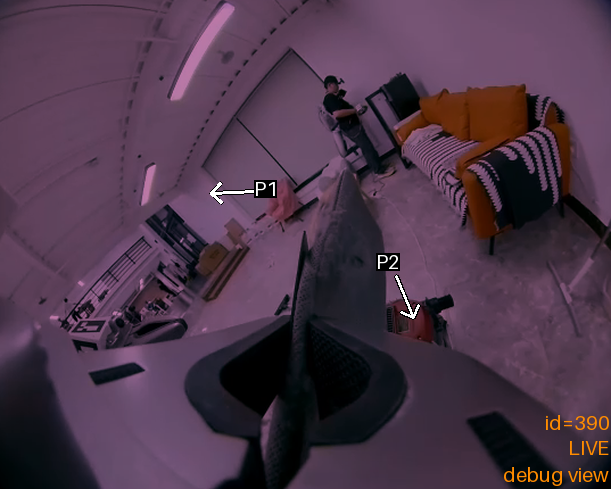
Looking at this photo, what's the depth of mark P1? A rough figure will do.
14 feet
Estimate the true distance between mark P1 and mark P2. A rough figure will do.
17 feet
